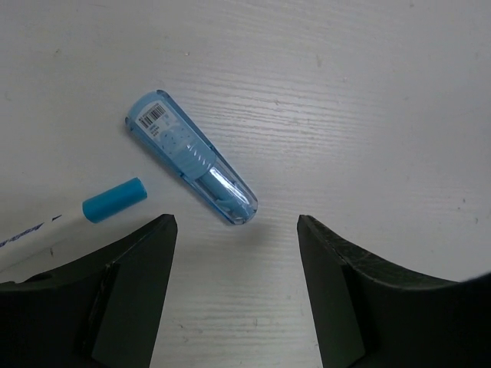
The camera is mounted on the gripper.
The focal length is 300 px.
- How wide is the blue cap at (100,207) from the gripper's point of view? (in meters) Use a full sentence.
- The estimated width of the blue cap at (100,207) is 0.012 meters.
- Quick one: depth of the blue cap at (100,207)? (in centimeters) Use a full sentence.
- The range from the camera to the blue cap at (100,207) is 14.9 centimeters.
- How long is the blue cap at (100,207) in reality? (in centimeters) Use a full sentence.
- The estimate for the length of the blue cap at (100,207) is 3.1 centimeters.
